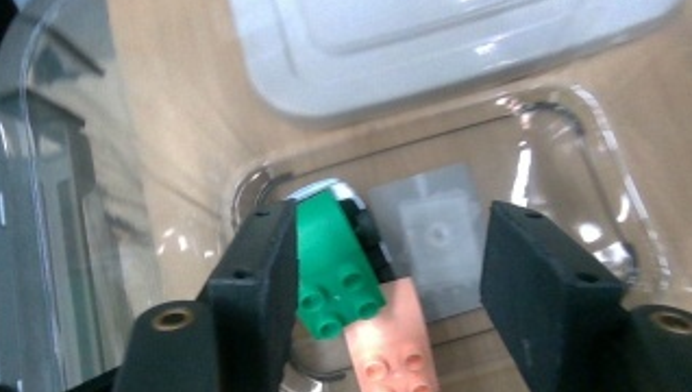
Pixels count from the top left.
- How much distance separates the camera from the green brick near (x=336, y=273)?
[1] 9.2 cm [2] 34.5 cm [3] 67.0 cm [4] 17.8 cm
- 4
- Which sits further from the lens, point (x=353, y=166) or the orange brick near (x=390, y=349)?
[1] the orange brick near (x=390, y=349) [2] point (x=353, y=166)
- 2
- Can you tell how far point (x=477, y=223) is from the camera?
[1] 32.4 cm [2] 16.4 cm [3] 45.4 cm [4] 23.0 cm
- 4
